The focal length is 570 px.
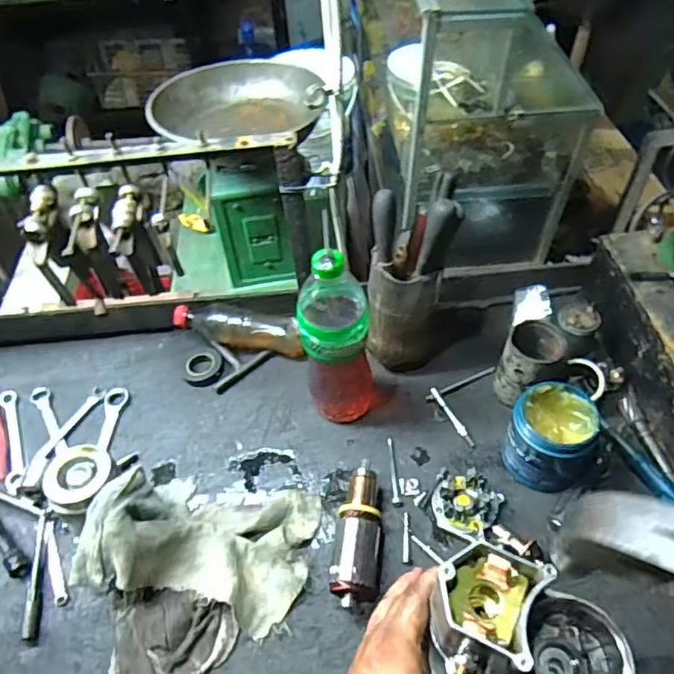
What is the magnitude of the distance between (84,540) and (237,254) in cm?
48.9

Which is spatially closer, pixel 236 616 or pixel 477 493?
pixel 236 616

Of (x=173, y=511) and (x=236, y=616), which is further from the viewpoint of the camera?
(x=173, y=511)

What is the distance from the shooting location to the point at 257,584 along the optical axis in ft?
2.013

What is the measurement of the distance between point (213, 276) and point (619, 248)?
0.656m

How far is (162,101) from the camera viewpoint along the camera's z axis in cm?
83.3

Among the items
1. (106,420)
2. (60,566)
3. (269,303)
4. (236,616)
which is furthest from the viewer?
(269,303)

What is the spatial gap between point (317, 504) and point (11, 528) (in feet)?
1.201

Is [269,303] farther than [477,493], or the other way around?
[269,303]

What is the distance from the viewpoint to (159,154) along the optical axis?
0.594m

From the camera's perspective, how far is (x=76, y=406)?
0.789 metres

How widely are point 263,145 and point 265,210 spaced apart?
0.918ft

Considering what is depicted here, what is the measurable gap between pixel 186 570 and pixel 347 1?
3.904 ft

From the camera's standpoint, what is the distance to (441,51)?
78.0cm

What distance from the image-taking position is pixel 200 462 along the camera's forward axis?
727mm

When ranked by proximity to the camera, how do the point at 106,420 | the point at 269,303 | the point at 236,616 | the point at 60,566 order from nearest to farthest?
the point at 236,616
the point at 60,566
the point at 106,420
the point at 269,303

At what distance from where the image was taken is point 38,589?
0.633m

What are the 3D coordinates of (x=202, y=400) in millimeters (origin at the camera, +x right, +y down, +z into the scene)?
(-186, 87, 783)

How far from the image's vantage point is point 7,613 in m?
0.621

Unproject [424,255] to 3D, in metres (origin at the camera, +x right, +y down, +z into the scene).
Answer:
(0.098, -0.092, 0.636)

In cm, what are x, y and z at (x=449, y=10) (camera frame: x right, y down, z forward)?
(11.9, -34.5, 60.0)

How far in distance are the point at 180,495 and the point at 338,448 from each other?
0.202 m

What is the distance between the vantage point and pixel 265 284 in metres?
0.950
